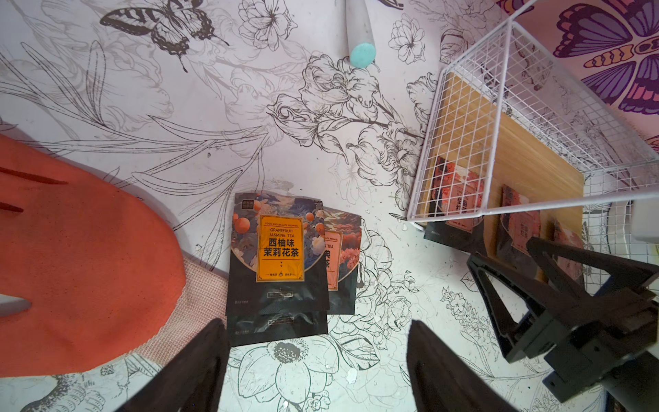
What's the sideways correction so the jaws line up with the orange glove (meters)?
Left: 0.148 metres
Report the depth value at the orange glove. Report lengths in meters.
0.151 metres
